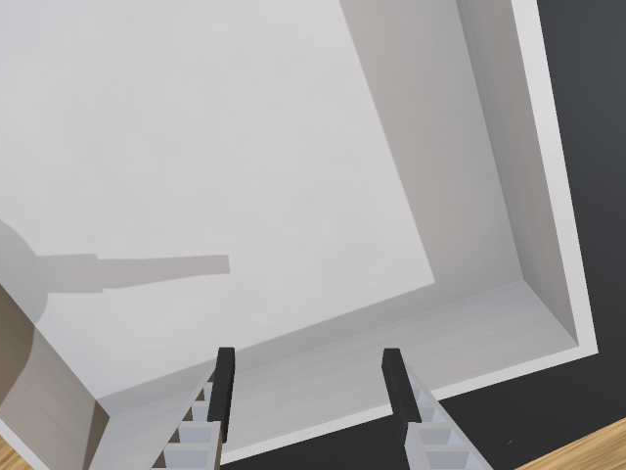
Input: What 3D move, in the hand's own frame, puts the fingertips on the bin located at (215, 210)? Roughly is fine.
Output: left: 4 centimetres, up: 2 centimetres, forward: 7 centimetres
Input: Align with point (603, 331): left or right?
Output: right
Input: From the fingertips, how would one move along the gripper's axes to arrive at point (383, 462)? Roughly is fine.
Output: right: 5 centimetres, down: 14 centimetres, forward: 6 centimetres
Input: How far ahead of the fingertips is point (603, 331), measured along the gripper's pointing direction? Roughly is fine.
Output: roughly 7 centimetres
